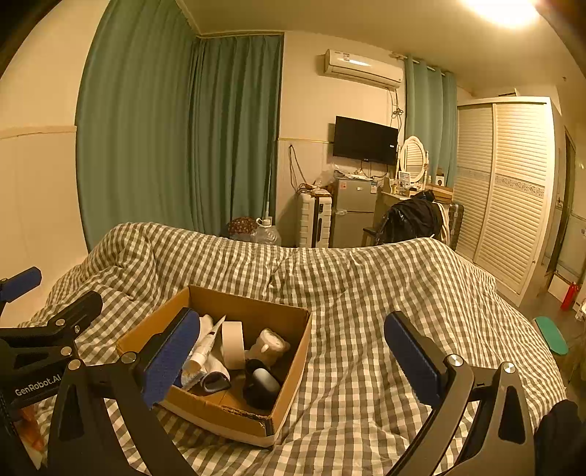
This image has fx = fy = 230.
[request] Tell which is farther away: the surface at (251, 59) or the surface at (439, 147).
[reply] the surface at (439, 147)
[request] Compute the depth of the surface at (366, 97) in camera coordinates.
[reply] 1.97 meters
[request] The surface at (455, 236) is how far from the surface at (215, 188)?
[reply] 2.78 meters
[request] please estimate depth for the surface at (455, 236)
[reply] 2.15 meters
